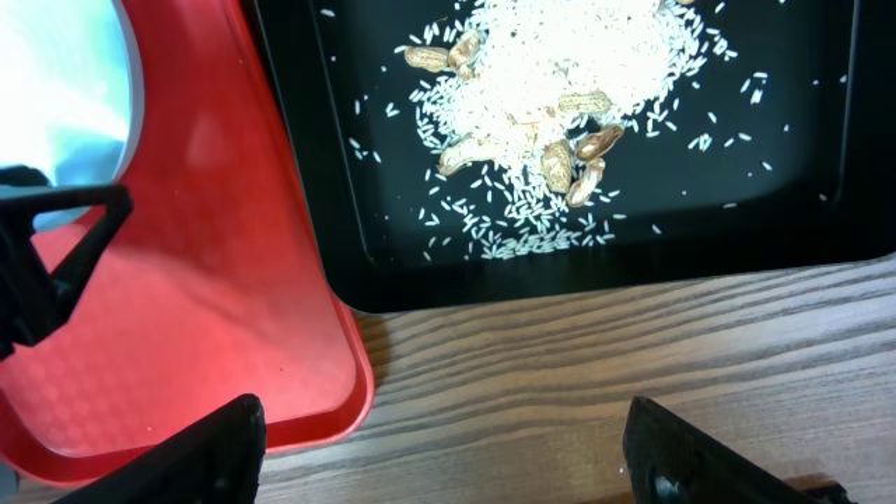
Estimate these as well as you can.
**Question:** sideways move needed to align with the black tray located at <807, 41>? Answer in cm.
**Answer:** right 16.5 cm

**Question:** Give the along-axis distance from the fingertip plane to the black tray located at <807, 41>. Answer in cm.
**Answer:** approximately 15.6 cm

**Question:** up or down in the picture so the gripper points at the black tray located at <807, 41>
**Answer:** up

